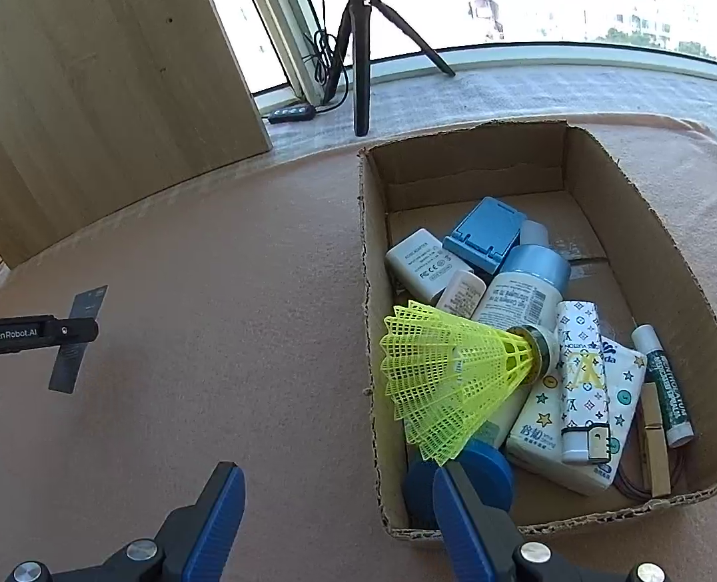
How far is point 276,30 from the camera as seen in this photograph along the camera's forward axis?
18.22 inches

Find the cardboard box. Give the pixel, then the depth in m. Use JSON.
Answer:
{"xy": [662, 250], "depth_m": 0.186}

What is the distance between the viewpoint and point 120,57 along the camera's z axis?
1.250 feet

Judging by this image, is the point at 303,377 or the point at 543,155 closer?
the point at 303,377

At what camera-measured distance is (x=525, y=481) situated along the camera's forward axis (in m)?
0.178

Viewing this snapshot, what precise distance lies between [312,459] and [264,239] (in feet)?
0.681

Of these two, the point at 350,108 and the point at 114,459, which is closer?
the point at 114,459

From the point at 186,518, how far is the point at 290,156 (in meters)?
0.432

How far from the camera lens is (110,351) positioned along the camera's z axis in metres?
0.326

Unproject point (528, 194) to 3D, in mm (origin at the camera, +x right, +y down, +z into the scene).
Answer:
(136, -82, 308)

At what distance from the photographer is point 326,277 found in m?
0.308

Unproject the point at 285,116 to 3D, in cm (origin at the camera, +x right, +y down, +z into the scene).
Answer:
(-9.4, -24.2, 52.1)

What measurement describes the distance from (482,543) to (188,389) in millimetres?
253

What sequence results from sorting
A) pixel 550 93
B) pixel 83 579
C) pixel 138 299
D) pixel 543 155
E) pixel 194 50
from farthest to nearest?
pixel 550 93 → pixel 194 50 → pixel 138 299 → pixel 543 155 → pixel 83 579

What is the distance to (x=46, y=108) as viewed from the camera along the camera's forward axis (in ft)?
1.321

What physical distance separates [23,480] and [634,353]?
48.2 cm

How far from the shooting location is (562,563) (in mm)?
61

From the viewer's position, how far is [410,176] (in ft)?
1.013
